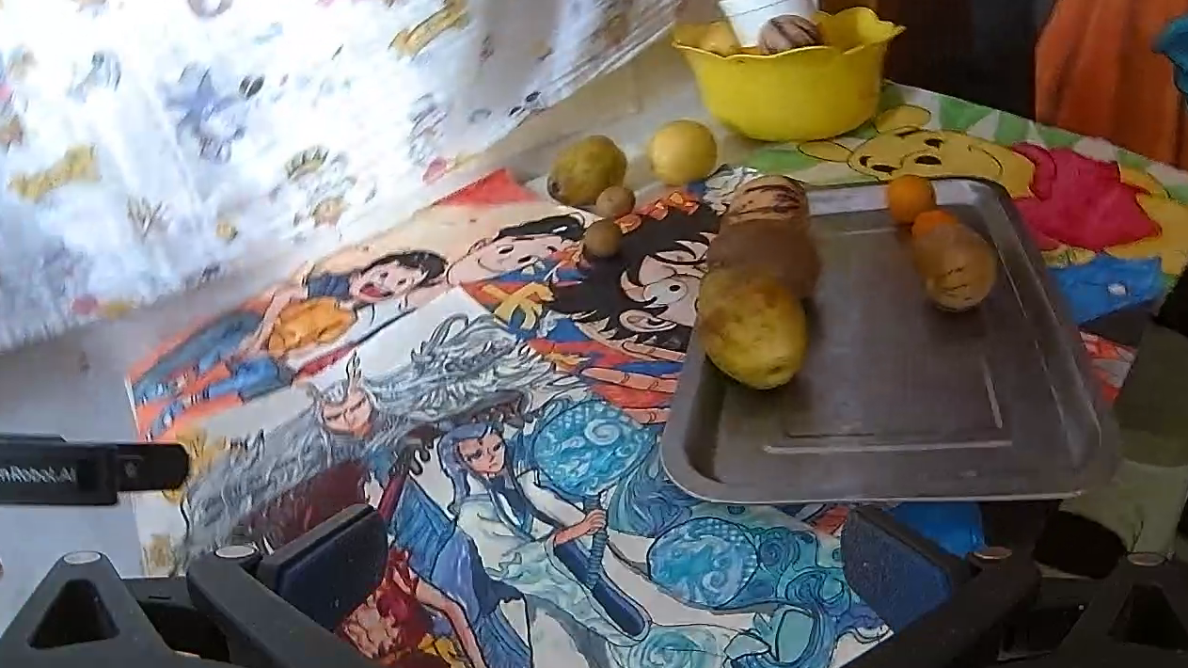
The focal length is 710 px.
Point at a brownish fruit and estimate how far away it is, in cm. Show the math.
Position in the image: (775, 247)
Edges: (720, 234), (821, 268)
Apparent span = √((821 − 720)² + (268 − 234)²) = 107 px
True span ≈ 6.1 cm
Distance = focal length × true span / apparent span = 710 × 6.1 / 107 = 40.5 cm
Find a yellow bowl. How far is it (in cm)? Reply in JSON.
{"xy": [817, 90], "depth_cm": 54.7}
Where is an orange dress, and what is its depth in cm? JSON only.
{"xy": [1104, 82], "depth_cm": 64.8}
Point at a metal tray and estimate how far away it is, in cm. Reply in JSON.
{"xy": [911, 400], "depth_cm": 31.3}
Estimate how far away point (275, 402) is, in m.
0.40
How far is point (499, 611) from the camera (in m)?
0.26
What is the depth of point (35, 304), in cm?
39.7
